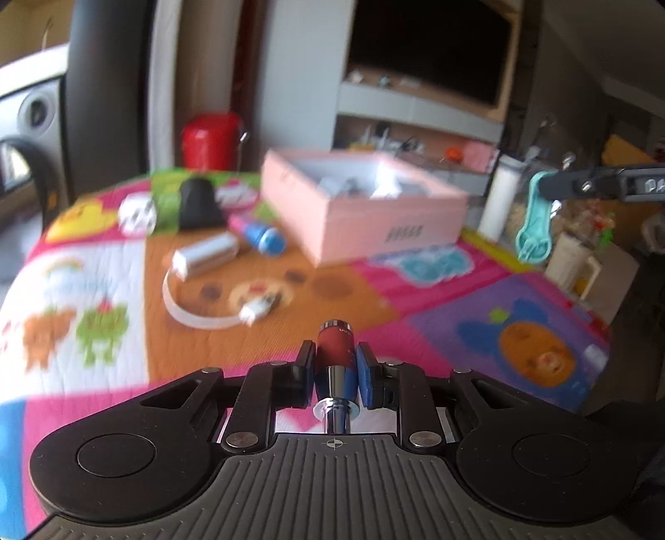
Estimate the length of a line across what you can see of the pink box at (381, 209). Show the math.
Real size: about 25.0 cm
Edge pixels: (270, 206), (466, 212)
Size in pixels = sqrt((466 - 270)^2 + (212 - 206)^2) = 196 px
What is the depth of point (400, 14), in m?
1.526
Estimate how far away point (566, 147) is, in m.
3.225
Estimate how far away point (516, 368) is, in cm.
21.0
